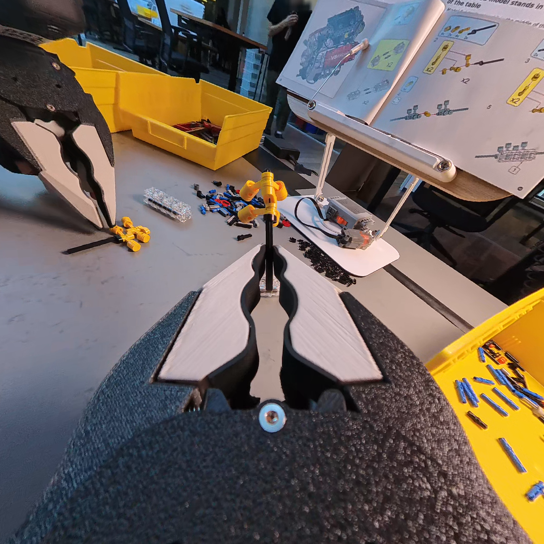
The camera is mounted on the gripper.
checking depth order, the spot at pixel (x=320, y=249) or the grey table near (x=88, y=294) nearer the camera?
It looks like the grey table near (x=88, y=294) is nearer.

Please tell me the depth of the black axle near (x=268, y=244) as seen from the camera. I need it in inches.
About 5.6 in.

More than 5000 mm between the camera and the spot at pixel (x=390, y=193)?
no

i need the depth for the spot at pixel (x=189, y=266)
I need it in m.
0.261 m from the camera.

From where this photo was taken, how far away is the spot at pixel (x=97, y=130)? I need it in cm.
Close to 24.3 cm.

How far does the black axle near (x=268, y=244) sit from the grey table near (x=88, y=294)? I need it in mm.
About 176 mm, straight-line.

